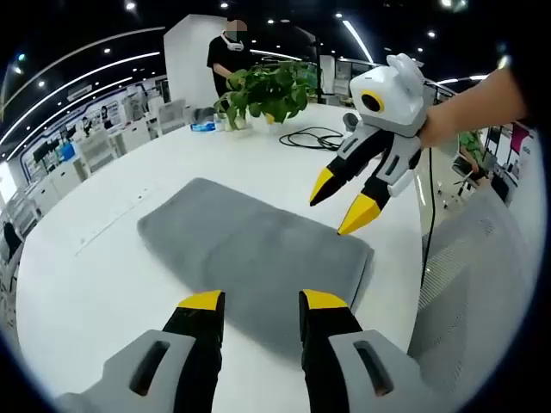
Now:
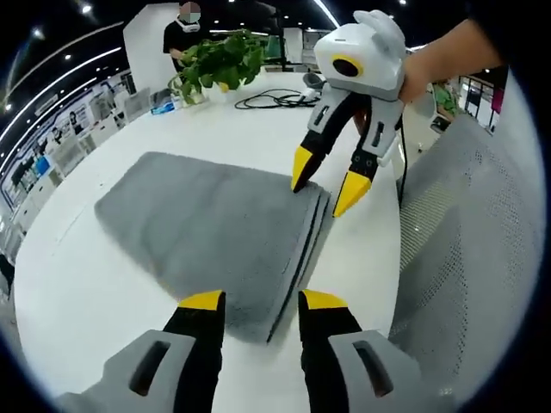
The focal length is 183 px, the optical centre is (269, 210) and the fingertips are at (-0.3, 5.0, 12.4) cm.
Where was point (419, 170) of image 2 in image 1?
[443, 232]
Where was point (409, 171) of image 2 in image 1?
[435, 230]
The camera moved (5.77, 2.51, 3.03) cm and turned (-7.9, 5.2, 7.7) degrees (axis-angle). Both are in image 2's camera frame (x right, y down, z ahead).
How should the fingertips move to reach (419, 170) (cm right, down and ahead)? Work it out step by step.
Match in image 1: (443, 232)
Lens distortion: too large to triangulate
Estimated depth ≈ 19.5 cm
Right of the camera ≈ 21.9 cm
Down from the camera ≈ -5.7 cm
Offset = (right, down, depth) - fingertips = (21.9, -5.7, 19.5) - (-0.3, 5.0, 12.4) = (22.2, -10.7, 7.1) cm
Would closing now pinch that exact spot? no
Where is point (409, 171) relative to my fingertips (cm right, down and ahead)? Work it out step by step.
Match in image 1: (435, 230)
Lens distortion: too large to triangulate
Estimated depth ≈ 21.8 cm
Right of the camera ≈ 21.7 cm
Down from the camera ≈ -6.0 cm
Offset = (right, down, depth) - fingertips = (21.7, -6.0, 21.8) - (-0.3, 5.0, 12.4) = (22.0, -11.0, 9.4) cm
Would closing now pinch that exact spot? no
